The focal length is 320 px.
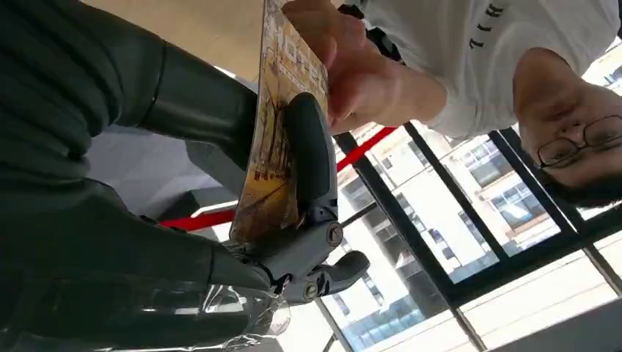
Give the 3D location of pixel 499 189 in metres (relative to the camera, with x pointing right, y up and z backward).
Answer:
(1.668, -0.096, -2.806)

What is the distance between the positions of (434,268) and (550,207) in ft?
3.593

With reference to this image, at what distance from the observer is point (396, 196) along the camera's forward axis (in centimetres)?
323.7

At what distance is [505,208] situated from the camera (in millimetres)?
2778

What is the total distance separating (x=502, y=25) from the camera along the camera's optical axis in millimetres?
614

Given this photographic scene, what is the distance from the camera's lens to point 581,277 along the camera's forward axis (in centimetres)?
250.5

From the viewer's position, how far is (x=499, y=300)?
2.758 meters

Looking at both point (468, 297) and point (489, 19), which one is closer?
point (489, 19)

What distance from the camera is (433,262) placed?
3018mm

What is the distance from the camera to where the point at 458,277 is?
2925mm

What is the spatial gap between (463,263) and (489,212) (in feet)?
1.731

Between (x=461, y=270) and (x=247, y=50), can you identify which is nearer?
(x=247, y=50)

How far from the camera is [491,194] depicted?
2.831 m

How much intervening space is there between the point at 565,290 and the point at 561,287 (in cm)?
2.8

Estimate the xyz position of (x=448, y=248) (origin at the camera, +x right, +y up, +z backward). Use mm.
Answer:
(1292, -657, -2986)

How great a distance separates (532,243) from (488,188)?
56.2 cm

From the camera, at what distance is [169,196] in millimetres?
2842

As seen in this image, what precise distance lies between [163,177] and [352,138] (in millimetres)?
1971

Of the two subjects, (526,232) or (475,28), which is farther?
(526,232)

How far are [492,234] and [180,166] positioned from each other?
272.1 centimetres

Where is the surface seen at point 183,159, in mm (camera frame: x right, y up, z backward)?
(-964, 146, -2388)
